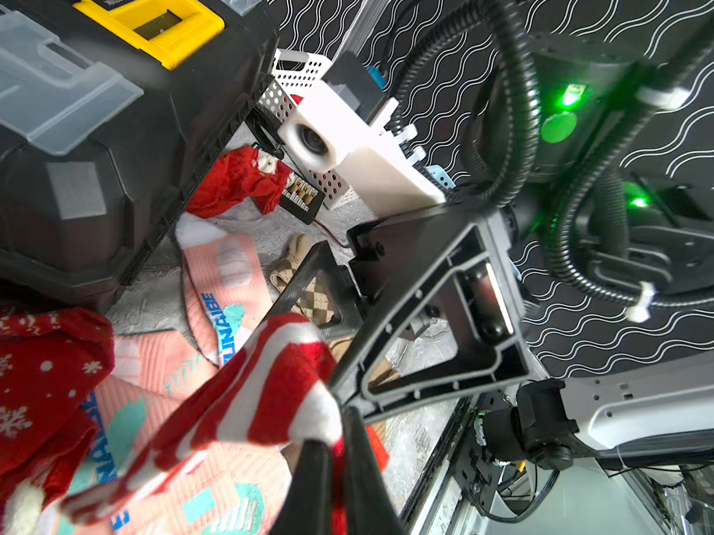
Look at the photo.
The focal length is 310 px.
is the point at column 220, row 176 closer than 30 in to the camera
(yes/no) Yes.
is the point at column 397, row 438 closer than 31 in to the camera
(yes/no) Yes.
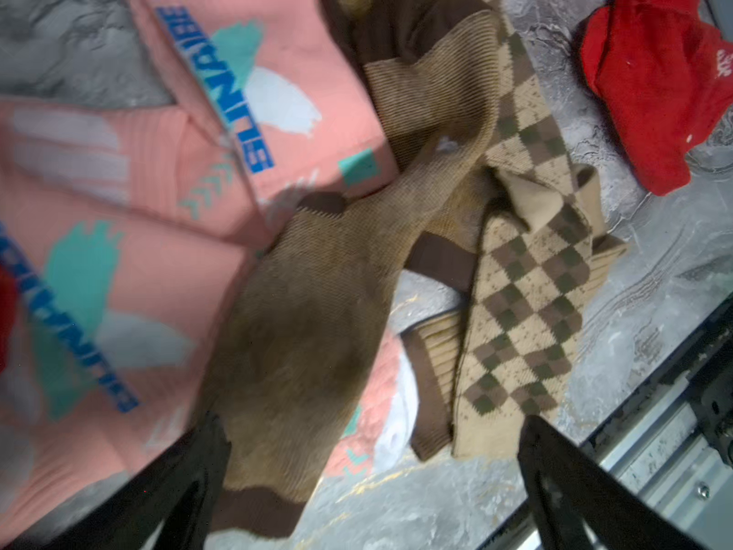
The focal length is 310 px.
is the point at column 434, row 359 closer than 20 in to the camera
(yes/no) Yes.
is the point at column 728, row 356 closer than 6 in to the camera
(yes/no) No.
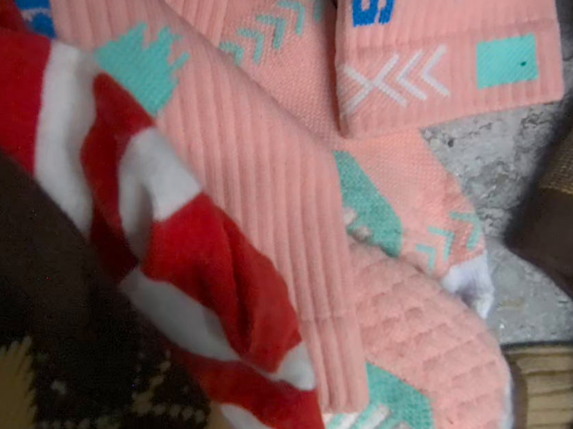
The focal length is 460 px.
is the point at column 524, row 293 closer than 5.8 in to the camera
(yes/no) No.
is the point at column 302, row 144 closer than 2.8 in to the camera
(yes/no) No.
